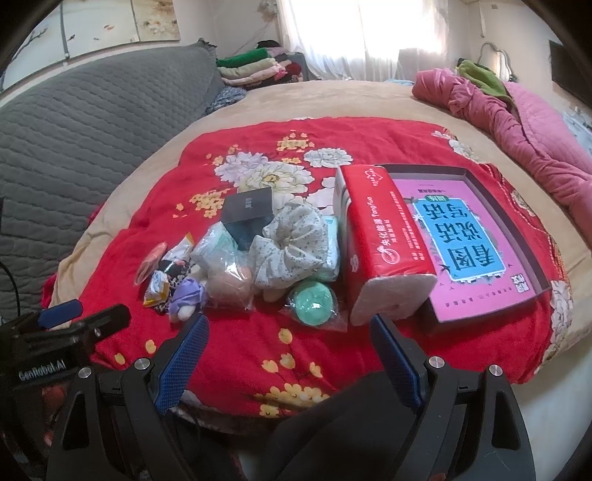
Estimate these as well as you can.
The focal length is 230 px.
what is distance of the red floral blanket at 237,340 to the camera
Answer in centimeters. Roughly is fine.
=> Roughly 23 centimeters.
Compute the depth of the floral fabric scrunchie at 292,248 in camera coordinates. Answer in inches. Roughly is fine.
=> About 9 inches from the camera.
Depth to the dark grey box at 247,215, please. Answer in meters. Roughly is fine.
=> About 0.28 meters.
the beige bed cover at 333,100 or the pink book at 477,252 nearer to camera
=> The pink book is nearer the lens.
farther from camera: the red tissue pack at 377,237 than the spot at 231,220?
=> no
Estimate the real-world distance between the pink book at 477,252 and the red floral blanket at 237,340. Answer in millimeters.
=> Estimated: 344 millimeters.
